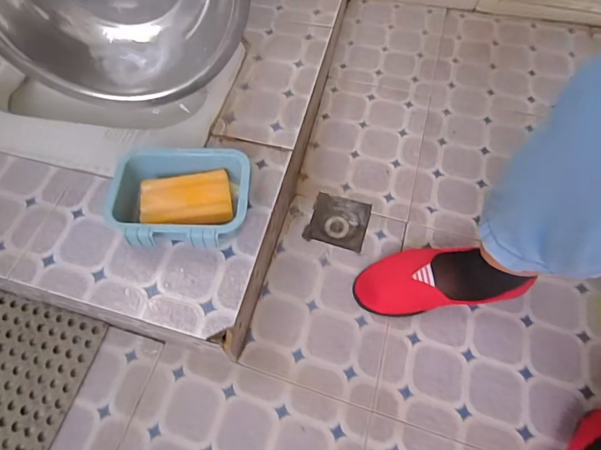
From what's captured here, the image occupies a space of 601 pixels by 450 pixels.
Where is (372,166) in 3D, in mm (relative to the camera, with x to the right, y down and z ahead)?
(127, -106, 708)

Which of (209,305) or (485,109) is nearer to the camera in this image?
(209,305)

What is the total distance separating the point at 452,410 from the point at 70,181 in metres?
0.618

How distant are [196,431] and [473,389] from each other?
0.373 m

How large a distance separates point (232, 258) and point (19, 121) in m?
0.439

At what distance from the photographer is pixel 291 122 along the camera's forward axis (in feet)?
1.988

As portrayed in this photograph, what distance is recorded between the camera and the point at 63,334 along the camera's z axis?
0.524 meters

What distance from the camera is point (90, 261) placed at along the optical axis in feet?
1.573

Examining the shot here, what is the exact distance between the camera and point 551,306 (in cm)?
59.9

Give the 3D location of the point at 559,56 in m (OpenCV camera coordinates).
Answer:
(0.525, -0.346, 0.835)

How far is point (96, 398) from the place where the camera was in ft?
1.620

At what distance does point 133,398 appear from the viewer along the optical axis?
501mm

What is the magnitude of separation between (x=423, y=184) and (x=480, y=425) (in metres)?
0.374

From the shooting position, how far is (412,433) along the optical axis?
512 mm

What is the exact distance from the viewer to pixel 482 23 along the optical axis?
2.911 feet

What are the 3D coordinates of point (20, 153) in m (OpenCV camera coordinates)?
(-0.436, -0.112, 0.561)

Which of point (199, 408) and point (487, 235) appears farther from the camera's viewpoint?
point (199, 408)

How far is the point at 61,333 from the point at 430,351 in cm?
52.5

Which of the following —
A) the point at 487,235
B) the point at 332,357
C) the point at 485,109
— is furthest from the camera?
the point at 485,109

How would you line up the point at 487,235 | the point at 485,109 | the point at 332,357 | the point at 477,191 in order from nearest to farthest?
the point at 487,235 → the point at 332,357 → the point at 477,191 → the point at 485,109

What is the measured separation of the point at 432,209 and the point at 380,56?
1.241ft

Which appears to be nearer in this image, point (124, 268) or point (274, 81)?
point (124, 268)

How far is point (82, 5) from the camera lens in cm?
49.1
